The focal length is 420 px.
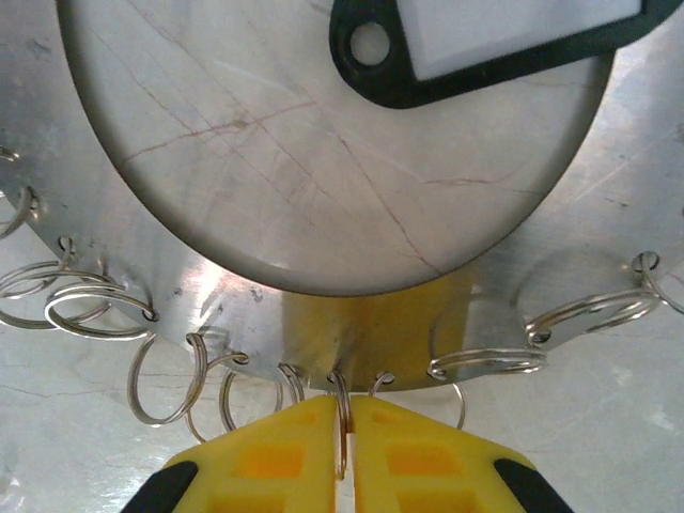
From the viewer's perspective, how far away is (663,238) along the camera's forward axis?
7.5 centimetres

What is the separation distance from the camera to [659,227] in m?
0.073

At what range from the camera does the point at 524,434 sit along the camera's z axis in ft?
0.340

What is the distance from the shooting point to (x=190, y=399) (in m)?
0.101

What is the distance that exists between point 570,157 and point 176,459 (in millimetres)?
80

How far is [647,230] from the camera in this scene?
0.074 metres

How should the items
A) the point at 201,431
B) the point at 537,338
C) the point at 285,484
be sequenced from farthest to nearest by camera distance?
1. the point at 201,431
2. the point at 537,338
3. the point at 285,484

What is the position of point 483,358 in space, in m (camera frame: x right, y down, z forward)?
(0.032, 0.022, 0.090)

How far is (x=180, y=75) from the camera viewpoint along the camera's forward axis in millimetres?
71

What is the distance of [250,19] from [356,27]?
0.017 metres

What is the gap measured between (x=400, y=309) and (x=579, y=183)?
0.134 feet

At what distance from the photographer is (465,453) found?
2.54 inches

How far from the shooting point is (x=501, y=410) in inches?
3.96

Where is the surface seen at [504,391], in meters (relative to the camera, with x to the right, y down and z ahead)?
(0.039, 0.031, 0.097)

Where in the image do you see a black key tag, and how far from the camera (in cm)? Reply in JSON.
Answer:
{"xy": [481, 48], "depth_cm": 6.4}

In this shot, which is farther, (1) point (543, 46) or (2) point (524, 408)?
(2) point (524, 408)

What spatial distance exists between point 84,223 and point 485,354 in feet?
0.296

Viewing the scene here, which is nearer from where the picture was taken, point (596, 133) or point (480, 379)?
point (596, 133)
